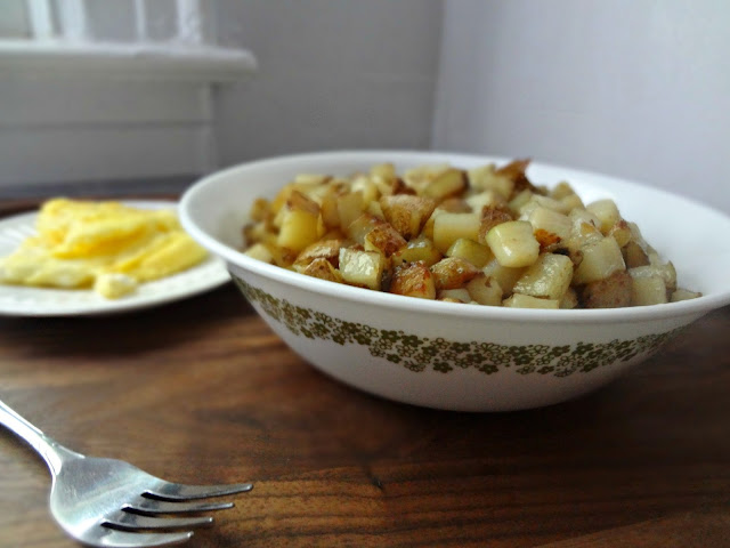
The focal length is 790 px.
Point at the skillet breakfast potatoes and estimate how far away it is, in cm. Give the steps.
Pixel: (462, 239)
Edges: (250, 215), (698, 293)
Size in the image = √((698 - 250)² + (293 - 215)²) = 455 px
True size ≈ 16.3 cm
Distance from the camera = focal length · true size / size in the image = 790 · 16.3 / 455 = 28.3 cm
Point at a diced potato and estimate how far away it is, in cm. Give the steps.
Pixel: (546, 277)
Edges: (514, 291), (572, 265)
Size in the image = √((572 - 514)² + (291 - 265)²) = 64 px
True size ≈ 2.0 cm
Distance from the camera = focal length · true size / size in the image = 790 · 2.0 / 64 = 24.7 cm
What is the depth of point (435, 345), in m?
0.242
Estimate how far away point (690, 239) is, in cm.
31.9
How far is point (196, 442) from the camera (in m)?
0.270
